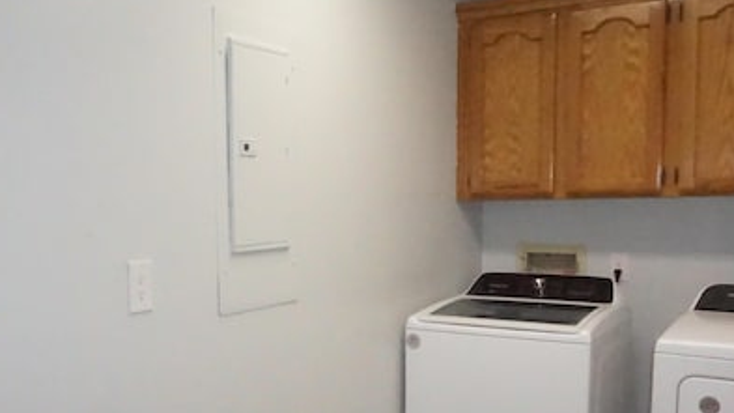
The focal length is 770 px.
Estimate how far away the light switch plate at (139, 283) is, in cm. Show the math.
Opposite edges: (138, 259), (141, 313)
Real span ~ 13.0 cm
Apparent span = sqrt((141 - 138)**2 + (313 - 259)**2) = 54 px
Distance = focal length * real span / apparent span = 770 * 13.0 / 54 = 185.4 cm
